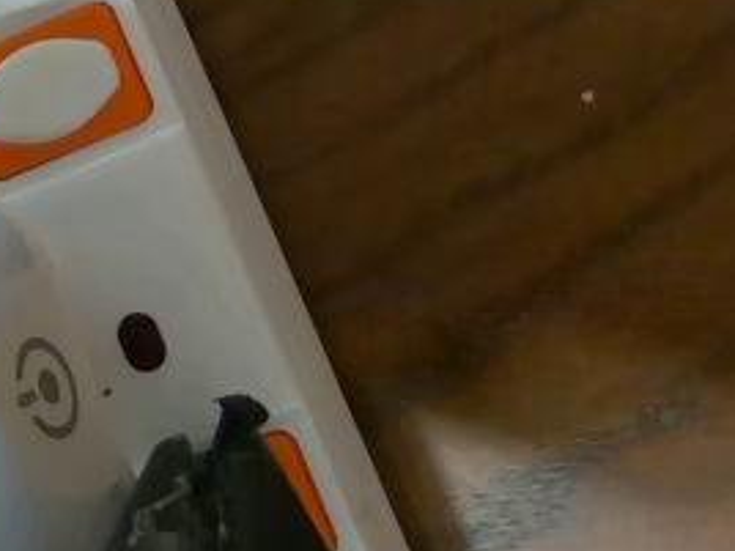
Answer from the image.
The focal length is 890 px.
How far away from the viewer does the point at x=204, y=368 sit? Reply in plain English.

Depth: 10.1 centimeters.

What's the spatial distance between the point at x=37, y=9 and the point at x=204, y=368? Reply in plain English.

They're about 4.6 centimeters apart.

From the camera, how far is the point at x=37, y=9? Reply in plain English.

9.7 centimeters from the camera.

Checking: how far is the point at x=706, y=61 from my camera right now? Reply in plain English.

The depth is 10.8 centimeters.

Guess how far the point at x=473, y=154 is from the lens. Reply in plain English.

11.4 centimeters or so.

The point at x=407, y=226 is how far from the camera? Reply in plain English.

Looks like 11.7 centimeters.

Can you measure the point at x=536, y=171 to the point at x=706, y=61? Reply in plain English.

Roughly 2.2 centimeters in a straight line.

For this image, is the point at x=536, y=171 less than 7.5 centimeters away from the camera? Answer yes or no.

No

